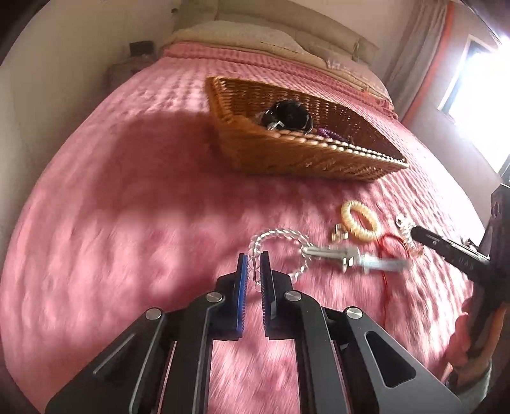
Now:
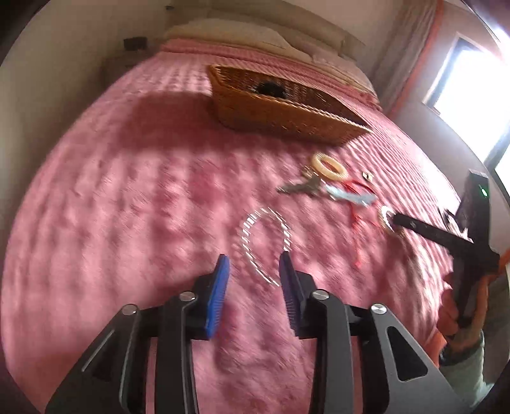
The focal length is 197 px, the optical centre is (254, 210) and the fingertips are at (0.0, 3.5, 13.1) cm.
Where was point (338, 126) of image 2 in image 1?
[372, 163]
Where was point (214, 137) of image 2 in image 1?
[217, 190]
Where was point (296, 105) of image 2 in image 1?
[323, 141]
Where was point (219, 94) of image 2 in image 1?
[222, 129]
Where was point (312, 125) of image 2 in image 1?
[341, 164]
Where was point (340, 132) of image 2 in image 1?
[373, 168]
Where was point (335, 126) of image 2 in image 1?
[368, 164]
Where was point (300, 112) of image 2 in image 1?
[328, 152]
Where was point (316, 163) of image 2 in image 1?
[346, 217]
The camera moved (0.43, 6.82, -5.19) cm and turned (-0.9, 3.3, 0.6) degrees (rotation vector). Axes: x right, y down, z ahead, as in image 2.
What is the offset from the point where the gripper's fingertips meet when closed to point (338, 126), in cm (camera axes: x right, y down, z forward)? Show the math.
In image 1: (372, 163)
Lens distortion: too large to triangulate
Estimated depth ≈ 26.2 cm
Right of the camera ≈ 12.9 cm
Down from the camera ≈ -12.9 cm
From the fingertips = (right, down, depth) - fingertips = (12.9, -12.9, 26.2) - (0.0, 3.5, 13.1) = (12.9, -16.4, 13.1) cm
Between the fingers? no
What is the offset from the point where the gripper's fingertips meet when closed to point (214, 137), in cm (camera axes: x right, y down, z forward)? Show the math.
In image 1: (217, 190)
Lens distortion: too large to triangulate
Estimated depth ≈ 22.7 cm
Right of the camera ≈ -4.9 cm
Down from the camera ≈ -9.0 cm
From the fingertips = (right, down, depth) - fingertips = (-4.9, -9.0, 22.7) - (0.0, 3.5, 13.1) = (-4.9, -12.5, 9.6) cm
Between the fingers? no
